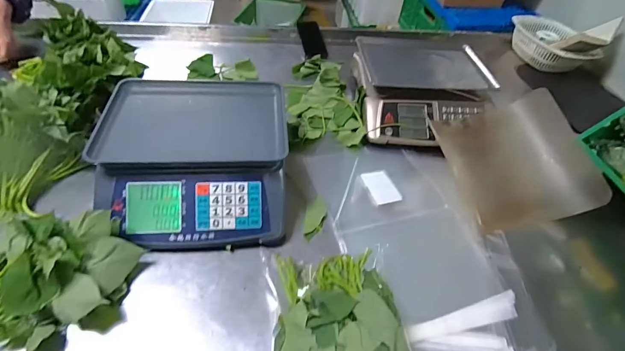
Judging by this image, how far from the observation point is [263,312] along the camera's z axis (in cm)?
52.3

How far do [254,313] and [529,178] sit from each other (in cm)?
62.1

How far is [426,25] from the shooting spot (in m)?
1.401

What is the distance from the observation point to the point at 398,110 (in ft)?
2.567

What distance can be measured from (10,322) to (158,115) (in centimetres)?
38.6

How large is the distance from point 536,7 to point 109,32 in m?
1.434

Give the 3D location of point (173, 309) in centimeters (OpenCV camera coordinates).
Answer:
(-22.2, 21.4, 53.1)

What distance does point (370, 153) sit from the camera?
2.544 ft

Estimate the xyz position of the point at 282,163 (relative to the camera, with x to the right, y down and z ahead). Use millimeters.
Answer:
(-54, -21, 606)

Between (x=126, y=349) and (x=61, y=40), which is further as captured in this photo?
(x=61, y=40)

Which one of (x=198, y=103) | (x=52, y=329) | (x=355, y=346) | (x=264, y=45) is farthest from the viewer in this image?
(x=264, y=45)

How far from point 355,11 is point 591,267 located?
1.906 m

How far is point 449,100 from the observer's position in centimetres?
81.0

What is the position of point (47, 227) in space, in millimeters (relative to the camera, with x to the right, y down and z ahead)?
(-387, 76, 486)

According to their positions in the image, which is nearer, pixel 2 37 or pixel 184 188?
pixel 184 188

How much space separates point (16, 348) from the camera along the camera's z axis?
45.2 centimetres

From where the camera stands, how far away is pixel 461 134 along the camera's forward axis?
77.2 cm

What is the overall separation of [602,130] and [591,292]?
34.2 cm

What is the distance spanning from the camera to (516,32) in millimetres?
1100

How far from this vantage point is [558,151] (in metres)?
0.690

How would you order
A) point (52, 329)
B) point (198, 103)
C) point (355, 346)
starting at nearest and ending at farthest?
point (355, 346)
point (52, 329)
point (198, 103)

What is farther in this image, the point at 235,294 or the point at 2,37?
the point at 2,37

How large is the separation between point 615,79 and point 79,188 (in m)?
1.548
